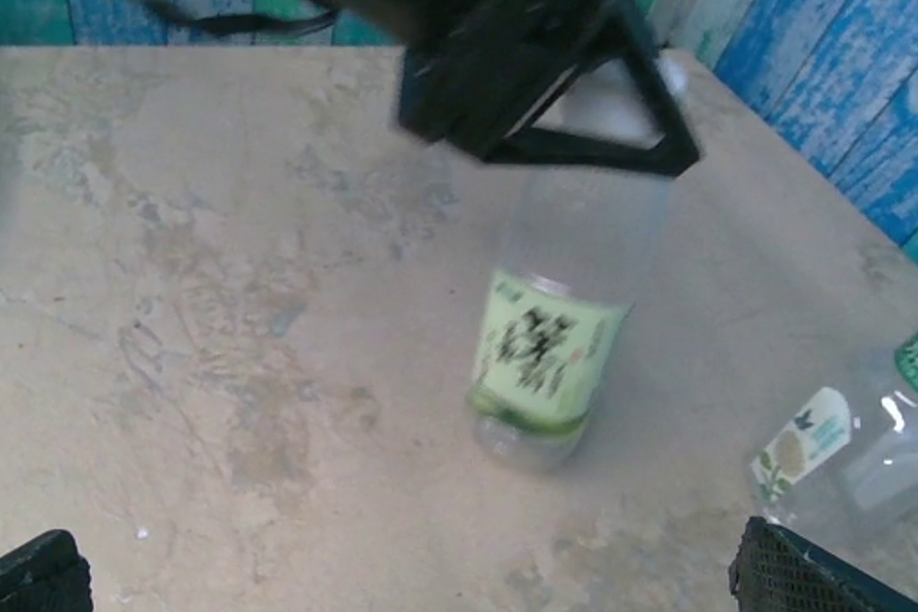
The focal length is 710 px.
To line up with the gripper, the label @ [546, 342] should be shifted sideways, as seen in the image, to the left.
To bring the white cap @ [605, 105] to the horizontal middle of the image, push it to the left.
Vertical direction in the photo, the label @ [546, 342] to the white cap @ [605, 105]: up.
